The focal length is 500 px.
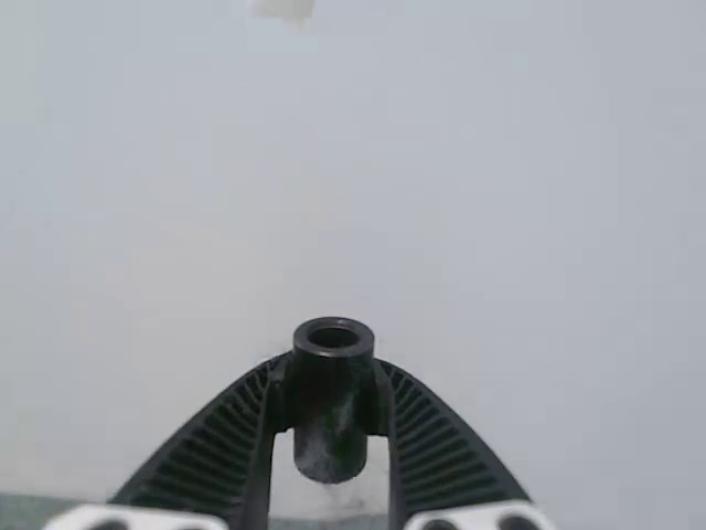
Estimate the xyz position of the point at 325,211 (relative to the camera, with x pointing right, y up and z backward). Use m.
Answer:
(-0.023, 0.033, -0.307)

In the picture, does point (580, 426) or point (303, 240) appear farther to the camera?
point (580, 426)

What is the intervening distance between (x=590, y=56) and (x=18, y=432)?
424 mm

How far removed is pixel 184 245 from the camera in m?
0.309

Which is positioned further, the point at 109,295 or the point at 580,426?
the point at 580,426

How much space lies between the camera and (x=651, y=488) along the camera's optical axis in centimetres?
37.5

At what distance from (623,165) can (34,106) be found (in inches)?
13.93

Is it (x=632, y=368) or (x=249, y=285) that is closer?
(x=249, y=285)

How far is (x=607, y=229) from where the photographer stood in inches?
12.74

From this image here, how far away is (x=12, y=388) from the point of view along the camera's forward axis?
1.021ft

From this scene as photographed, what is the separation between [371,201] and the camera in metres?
0.306

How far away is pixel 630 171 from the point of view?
1.037 feet

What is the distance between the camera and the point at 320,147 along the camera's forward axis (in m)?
0.297

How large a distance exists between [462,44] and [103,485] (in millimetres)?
356

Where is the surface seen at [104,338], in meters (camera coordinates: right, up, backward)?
(-0.164, -0.046, -0.315)

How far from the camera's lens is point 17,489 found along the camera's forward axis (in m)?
0.317

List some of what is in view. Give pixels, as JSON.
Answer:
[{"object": "black sleeve", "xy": [332, 407]}]
